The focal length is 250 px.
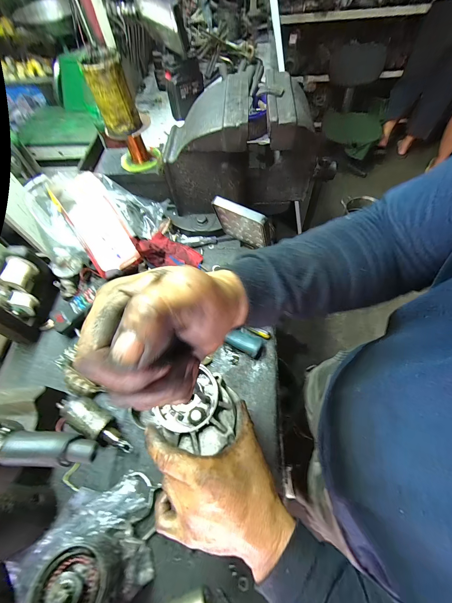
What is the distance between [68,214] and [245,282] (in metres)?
0.542

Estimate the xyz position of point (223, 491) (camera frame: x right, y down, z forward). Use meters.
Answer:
(-0.003, 0.177, 0.234)

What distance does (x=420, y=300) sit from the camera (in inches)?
9.02

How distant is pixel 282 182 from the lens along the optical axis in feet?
1.997

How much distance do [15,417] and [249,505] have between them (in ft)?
1.333

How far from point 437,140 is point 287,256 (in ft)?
8.566

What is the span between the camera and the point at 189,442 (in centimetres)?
29.0

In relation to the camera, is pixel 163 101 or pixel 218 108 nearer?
pixel 218 108

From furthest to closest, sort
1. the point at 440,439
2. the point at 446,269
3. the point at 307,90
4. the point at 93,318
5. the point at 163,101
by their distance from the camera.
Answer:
the point at 307,90, the point at 163,101, the point at 446,269, the point at 440,439, the point at 93,318

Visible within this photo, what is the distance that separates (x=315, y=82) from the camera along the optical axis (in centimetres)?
189.1

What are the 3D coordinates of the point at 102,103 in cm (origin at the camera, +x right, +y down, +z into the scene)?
(-23.6, -38.0, 48.2)

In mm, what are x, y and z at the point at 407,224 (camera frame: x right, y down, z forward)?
(169, -71, 234)

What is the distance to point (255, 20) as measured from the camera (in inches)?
41.95

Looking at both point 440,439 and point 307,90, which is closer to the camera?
point 440,439

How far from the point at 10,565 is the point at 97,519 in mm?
119

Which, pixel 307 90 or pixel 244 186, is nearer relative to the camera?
pixel 244 186

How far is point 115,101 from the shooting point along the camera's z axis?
1.561 feet

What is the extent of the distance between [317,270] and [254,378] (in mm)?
334

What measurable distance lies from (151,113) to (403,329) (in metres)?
1.119

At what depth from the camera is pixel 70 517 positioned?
0.391 meters

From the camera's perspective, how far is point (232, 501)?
0.766 feet

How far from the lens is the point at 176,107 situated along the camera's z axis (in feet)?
2.758

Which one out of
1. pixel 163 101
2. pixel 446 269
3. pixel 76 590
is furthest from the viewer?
pixel 163 101
